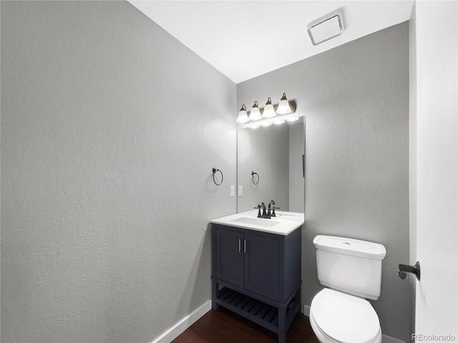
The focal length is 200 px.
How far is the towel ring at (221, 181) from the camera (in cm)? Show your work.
Opposite edges: (216, 168), (217, 186)
Real span ≈ 18.7 cm
Span in the image = sqrt((217 - 216)^2 + (186 - 168)^2) = 18 px
Depth = focal length * real span / span in the image = 200 * 18.7 / 18 = 207.8 cm
